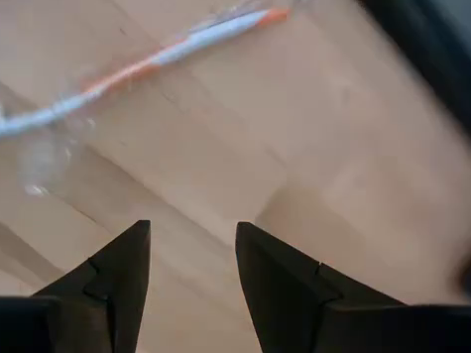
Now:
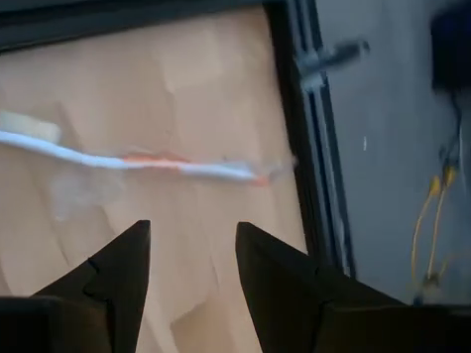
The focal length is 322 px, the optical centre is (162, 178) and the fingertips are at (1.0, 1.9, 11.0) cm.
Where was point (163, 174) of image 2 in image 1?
[135, 81]
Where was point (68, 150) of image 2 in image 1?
[18, 119]
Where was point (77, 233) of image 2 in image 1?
[86, 190]
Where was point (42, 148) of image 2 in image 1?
out of view
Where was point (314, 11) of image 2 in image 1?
out of view
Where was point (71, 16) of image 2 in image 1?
out of view
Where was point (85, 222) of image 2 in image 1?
[84, 175]
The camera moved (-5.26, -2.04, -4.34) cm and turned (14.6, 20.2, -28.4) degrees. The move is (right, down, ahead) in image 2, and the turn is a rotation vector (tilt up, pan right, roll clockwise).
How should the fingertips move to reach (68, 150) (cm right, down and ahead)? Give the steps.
In image 1: (18, 119)
Lens distortion: small
Corrected for the turn = (18, 119) rotated by (-14.6, -20.2, 28.4) degrees = (-96, 91)
Shift in x = -96 - 68 = -164 px
Pixels from centre = -96 - 162 = -258 px
Depth = (focal length · move right - pixels from centre · move ahead) / shift = (322 · (-5.26) - (-258) · (-4.34)) / (-164) = (-1693.72 - 1119.72) / (-164) = -2813.44 / (-164) = 17.2 cm
Right of the camera = (x - centre x) · depth / focal length = (68 - 162) · 17.2 / 322 = -5.0 cm
Down from the camera = (y - centre y) · depth / focal length = (150 - 178) · 17.2 / 322 = -1.5 cm
Offset = (right, down, depth) - fingertips = (-5.0, -1.5, 17.2) - (1.0, 1.9, 11.0) = (-6.0, -3.4, 6.2) cm
Would closing now pinch that exact spot? no
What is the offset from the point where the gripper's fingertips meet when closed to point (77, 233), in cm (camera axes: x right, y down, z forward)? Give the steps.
In image 1: (86, 190)
Lens distortion: small
Corrected for the turn = (86, 190) rotated by (-14.6, -20.2, 28.4) degrees = (-69, 203)
Shift in x = -69 - 77 = -146 px
Pixels from centre = -69 - 162 = -231 px
Depth = (focal length · move right - pixels from centre · move ahead) / shift = (322 · (-5.26) - (-231) · (-4.34)) / (-146) = (-1693.72 - 1002.54) / (-146) = -2696.26 / (-146) = 18.5 cm
Right of the camera = (x - centre x) · depth / focal length = (77 - 162) · 18.5 / 322 = -4.9 cm
Down from the camera = (y - centre y) · depth / focal length = (233 - 178) · 18.5 / 322 = 3.2 cm
Offset = (right, down, depth) - fingertips = (-4.9, 3.2, 18.5) - (1.0, 1.9, 11.0) = (-5.9, 1.3, 7.5) cm
Would closing now pinch that exact spot? no
